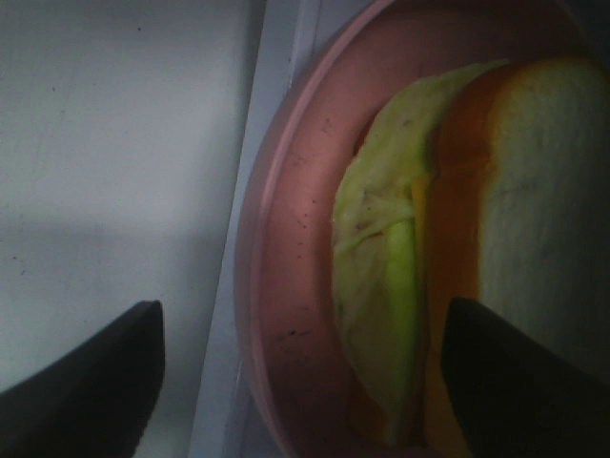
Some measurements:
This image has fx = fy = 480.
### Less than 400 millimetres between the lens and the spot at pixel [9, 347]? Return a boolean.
true

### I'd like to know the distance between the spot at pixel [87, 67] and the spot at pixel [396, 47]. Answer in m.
0.118 metres

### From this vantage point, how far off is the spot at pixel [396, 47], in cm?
19.1 centimetres

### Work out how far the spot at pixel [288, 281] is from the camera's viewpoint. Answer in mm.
170 millimetres

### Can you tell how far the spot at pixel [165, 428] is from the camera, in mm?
211 millimetres

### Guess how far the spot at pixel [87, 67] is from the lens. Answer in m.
0.175 metres

